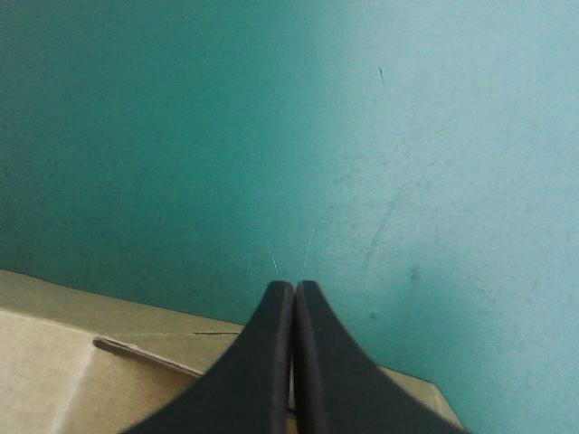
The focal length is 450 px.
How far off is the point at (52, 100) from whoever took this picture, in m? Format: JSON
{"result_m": 0.404}
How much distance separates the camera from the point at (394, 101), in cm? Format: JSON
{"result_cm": 31.4}
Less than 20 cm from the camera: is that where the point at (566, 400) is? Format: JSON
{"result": false}
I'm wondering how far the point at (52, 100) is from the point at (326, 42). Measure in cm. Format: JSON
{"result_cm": 25.0}
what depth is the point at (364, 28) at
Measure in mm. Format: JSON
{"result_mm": 331}
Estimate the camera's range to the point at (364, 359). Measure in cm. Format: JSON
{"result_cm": 8.2}
